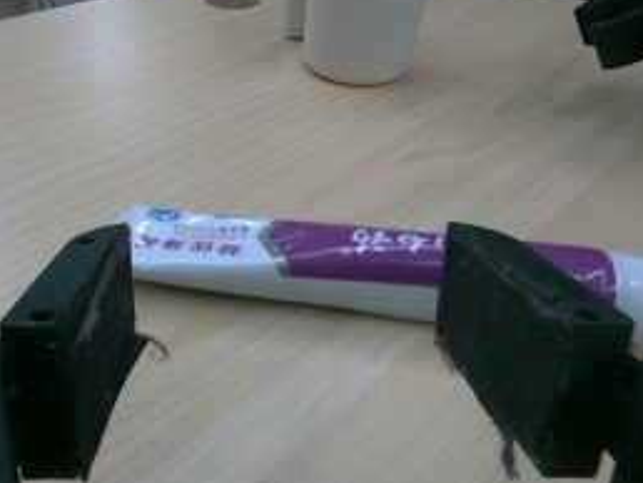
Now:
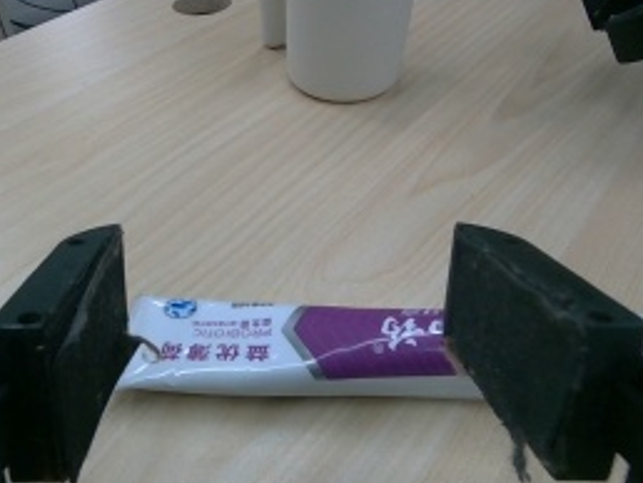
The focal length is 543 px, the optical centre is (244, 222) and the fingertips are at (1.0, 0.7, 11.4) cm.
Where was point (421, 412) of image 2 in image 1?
[384, 330]
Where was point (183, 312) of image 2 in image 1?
[166, 217]
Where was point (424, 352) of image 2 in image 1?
[392, 262]
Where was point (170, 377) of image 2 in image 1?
[145, 263]
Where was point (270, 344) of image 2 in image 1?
[243, 245]
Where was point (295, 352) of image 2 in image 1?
[266, 251]
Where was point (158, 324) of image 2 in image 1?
[140, 223]
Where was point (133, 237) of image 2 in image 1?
[134, 164]
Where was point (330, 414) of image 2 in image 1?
[294, 321]
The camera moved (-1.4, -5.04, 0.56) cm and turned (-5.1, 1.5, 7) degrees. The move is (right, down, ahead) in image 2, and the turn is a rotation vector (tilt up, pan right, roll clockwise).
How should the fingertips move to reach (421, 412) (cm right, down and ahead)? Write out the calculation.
Same point in image 1: (384, 330)
Lens distortion: small
Without the rotation = (384, 330) rotated by (5.1, -1.5, -7) degrees = (376, 264)
Shift in y = 264 − 412 = -148 px
Pixels from centre = 264 − 222 = 42 px
Depth = (focal length × move down − pixels from centre × move ahead) ÷ shift = (543 × (-5.04) − 42 × 0.56) ÷ (-148) = (-2736.72 − 23.52) ÷ (-148) = -2760.24 ÷ (-148) = 18.7 cm
Right of the camera = (x − centre x) × depth ÷ focal length = (421 − 244) × 18.7 ÷ 543 = 6.1 cm
Down from the camera = (y − centre y) × depth ÷ focal length = (412 − 222) × 18.7 ÷ 543 = 6.5 cm
From the fingertips = (right, down, depth) − fingertips = (6.1, 6.5, 18.7) − (1.0, 0.7, 11.4) = (5.1, 5.8, 7.3) cm
Would the fingertips close on that exact spot? no
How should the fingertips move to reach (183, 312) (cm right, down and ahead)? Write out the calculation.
Same point in image 1: (166, 217)
Lens distortion: small
Without the rotation = (166, 217) rotated by (5.1, -1.5, -7) degrees = (148, 179)
Shift in y = 179 − 312 = -133 px
Pixels from centre = 179 − 222 = -43 px
Depth = (focal length × move down − pixels from centre × move ahead) ÷ shift = (543 × (-5.04) − (-43) × 0.56) ÷ (-133) = (-2736.72 − (-24.08)) ÷ (-133) = -2712.64 ÷ (-133) = 20.4 cm
Right of the camera = (x − centre x) × depth ÷ focal length = (183 − 244) × 20.4 ÷ 543 = -2.3 cm
Down from the camera = (y − centre y) × depth ÷ focal length = (312 − 222) × 20.4 ÷ 543 = 3.4 cm
From the fingertips = (right, down, depth) − fingertips = (-2.3, 3.4, 20.4) − (1.0, 0.7, 11.4) = (-3.3, 2.7, 9.0) cm
Would the fingertips close on that exact spot? no
